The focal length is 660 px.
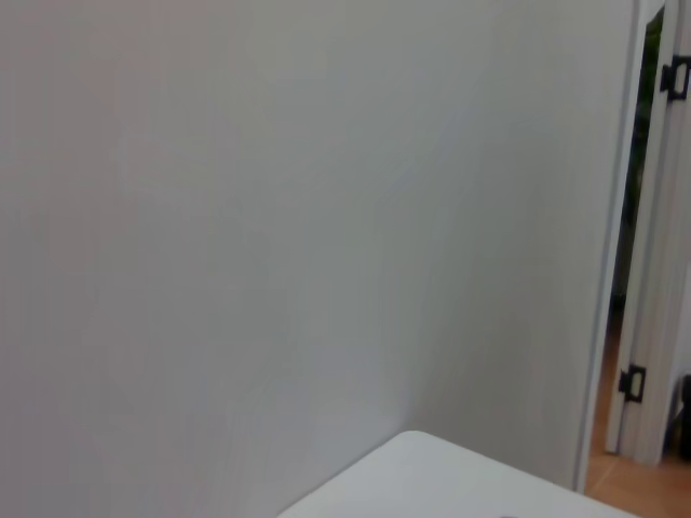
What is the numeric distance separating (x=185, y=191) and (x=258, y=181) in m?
0.069

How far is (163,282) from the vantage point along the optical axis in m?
0.456

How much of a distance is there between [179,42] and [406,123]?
0.269m

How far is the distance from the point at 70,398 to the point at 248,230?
6.87 inches

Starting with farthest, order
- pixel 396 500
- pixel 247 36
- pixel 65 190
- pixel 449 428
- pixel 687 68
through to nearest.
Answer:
1. pixel 687 68
2. pixel 449 428
3. pixel 396 500
4. pixel 247 36
5. pixel 65 190

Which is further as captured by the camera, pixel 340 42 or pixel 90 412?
pixel 340 42

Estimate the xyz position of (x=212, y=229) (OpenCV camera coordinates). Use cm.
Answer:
(-9.2, -2.4, 48.1)

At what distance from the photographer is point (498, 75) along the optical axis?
0.759 metres

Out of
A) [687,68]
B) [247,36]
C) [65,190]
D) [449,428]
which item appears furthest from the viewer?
[687,68]

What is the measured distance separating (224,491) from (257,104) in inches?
12.37

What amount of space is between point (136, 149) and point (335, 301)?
0.817 feet

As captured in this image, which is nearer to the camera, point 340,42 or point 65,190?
point 65,190

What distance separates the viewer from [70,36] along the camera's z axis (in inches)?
14.93

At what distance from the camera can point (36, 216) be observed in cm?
38.0

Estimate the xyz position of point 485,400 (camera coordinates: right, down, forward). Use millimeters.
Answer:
(199, 188, 893)

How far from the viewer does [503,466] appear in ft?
2.327

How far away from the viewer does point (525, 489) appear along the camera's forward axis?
2.198 ft

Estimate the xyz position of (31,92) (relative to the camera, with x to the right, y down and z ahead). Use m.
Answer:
(-0.169, -0.094, 0.367)

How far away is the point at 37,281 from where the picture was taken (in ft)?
1.270

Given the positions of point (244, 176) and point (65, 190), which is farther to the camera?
point (244, 176)

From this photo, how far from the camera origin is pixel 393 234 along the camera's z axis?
660 millimetres

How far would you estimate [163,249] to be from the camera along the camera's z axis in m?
0.451

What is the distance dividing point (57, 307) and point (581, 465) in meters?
1.090
